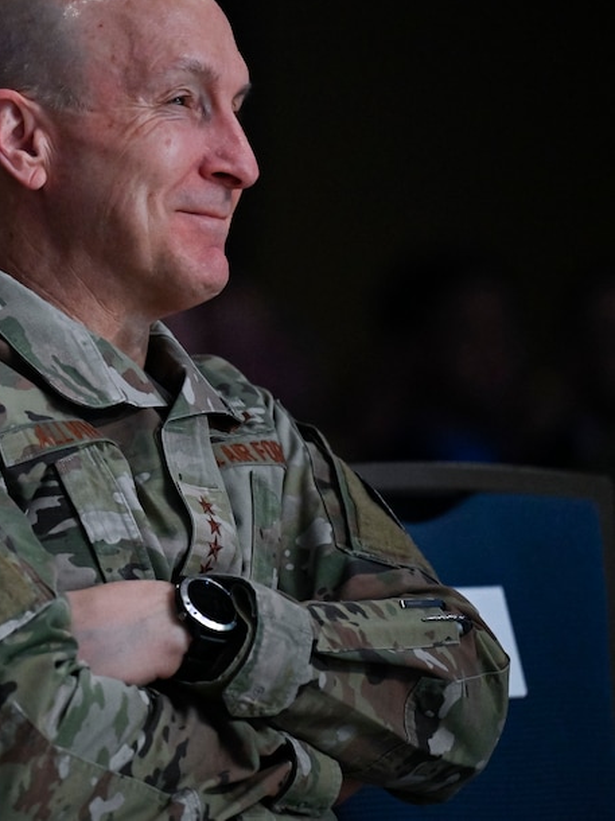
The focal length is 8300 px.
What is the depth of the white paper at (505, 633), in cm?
622.3
